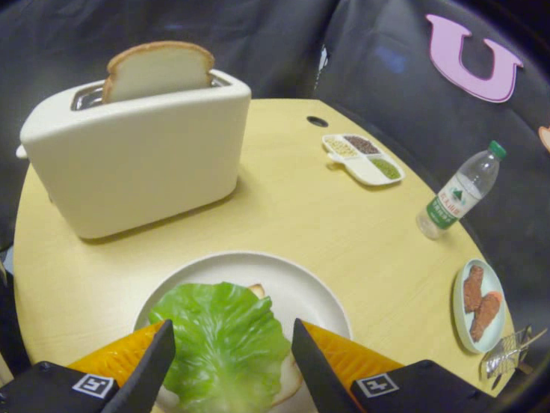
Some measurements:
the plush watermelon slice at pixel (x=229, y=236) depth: Can't see any plush watermelon slice.
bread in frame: Yes.
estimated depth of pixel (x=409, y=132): 588 mm.
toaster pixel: (x=131, y=155)
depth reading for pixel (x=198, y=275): 214 mm.
